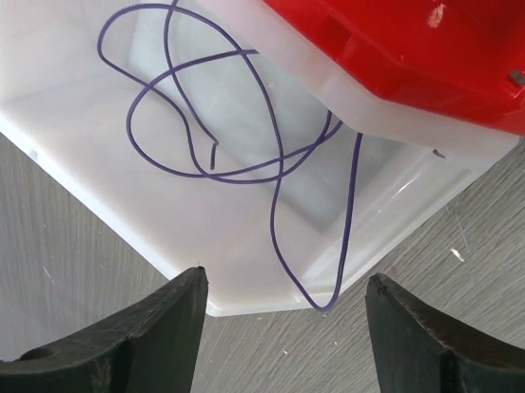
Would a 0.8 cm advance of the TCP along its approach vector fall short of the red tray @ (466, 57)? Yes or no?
yes
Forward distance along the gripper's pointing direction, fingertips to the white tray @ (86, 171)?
5.2 cm
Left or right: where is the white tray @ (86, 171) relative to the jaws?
left
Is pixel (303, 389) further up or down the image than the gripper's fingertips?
down
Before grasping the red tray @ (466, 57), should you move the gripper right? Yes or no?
yes
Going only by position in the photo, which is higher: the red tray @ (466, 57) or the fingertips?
the red tray @ (466, 57)
